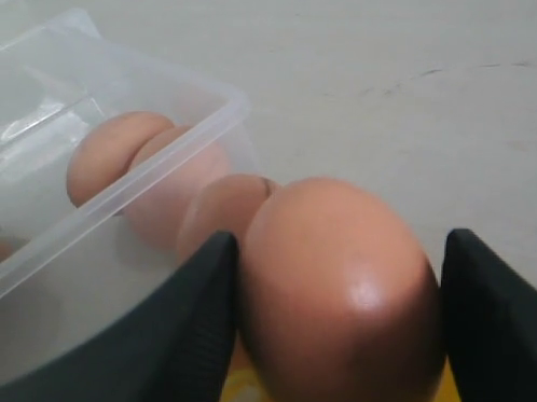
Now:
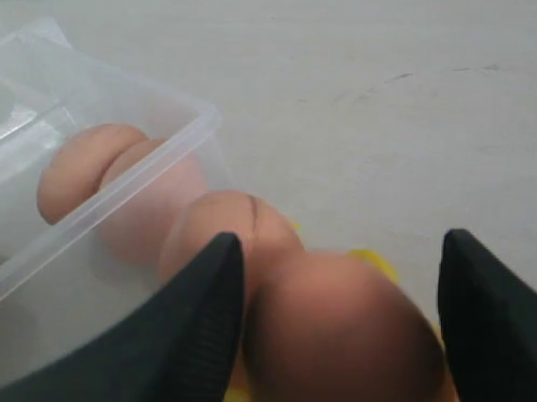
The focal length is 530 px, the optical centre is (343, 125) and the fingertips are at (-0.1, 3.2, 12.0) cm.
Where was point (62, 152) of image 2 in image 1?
[91, 138]
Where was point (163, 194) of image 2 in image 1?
[190, 179]
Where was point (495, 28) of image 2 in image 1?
[524, 25]
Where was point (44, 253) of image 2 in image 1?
[67, 237]
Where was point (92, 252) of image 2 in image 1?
[118, 234]
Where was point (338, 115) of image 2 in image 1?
[363, 110]
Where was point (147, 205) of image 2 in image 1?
[175, 189]
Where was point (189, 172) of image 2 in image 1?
[216, 160]
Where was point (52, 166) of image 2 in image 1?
[80, 151]
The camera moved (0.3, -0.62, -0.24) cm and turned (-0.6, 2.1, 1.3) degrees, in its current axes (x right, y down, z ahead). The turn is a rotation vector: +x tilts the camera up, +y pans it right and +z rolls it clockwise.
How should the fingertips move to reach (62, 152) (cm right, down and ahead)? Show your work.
In image 1: (91, 138)
Lens distortion: small
Without the rotation = (91, 138) rotated by (0.6, -2.1, -1.3) degrees = (67, 139)
Shift in y = 139 - 152 = -13 px
Pixels from centre = 139 - 125 = 14 px
Depth = (focal length * move down - pixels from centre * move ahead) / shift = (530 * (-0.62) - 14 * (-0.24)) / (-13) = (-328.6 - (-3.36)) / (-13) = -325.24 / (-13) = 25.0 cm
Right of the camera ≈ -13.0 cm
Down from the camera ≈ 1.3 cm
Offset = (right, down, depth) - fingertips = (-13.0, 1.3, 25.0) - (-0.1, 3.2, 12.0) = (-12.9, -1.9, 13.0) cm
Between the fingers? no
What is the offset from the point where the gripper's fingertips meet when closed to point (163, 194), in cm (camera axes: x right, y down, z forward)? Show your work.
In image 1: (190, 179)
Lens distortion: small
Without the rotation = (190, 179) rotated by (0.6, -2.1, -1.3) degrees = (170, 178)
Shift in y = 178 - 194 = -16 px
Pixels from centre = 178 - 125 = 53 px
Depth = (focal length * move down - pixels from centre * move ahead) / shift = (530 * (-0.62) - 53 * (-0.24)) / (-16) = (-328.6 - (-12.72)) / (-16) = -315.88 / (-16) = 19.7 cm
Right of the camera = (x - centre x) * depth / focal length = (163 - 343) * 19.7 / 530 = -6.7 cm
Down from the camera = (y - centre y) * depth / focal length = (194 - 125) * 19.7 / 530 = 2.6 cm
Offset = (right, down, depth) - fingertips = (-6.7, 2.6, 19.7) - (-0.1, 3.2, 12.0) = (-6.6, -0.6, 7.7) cm
Between the fingers? no
